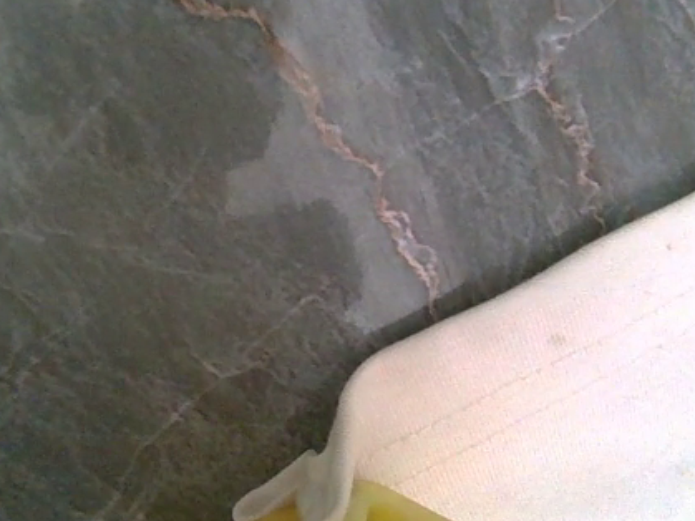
From the lens, the spot at (67, 289) is about 8 centimetres away.
The depth of the spot at (471, 452) is 9 centimetres.
Looking through the camera, the spot at (315, 437) is about 9 centimetres away.
Looking at the spot at (70, 125) and the spot at (674, 251), what sits nearer the lens is the spot at (70, 125).
The camera is separated from the spot at (511, 88) by 9 centimetres.
The spot at (155, 19) is at a depth of 7 centimetres.
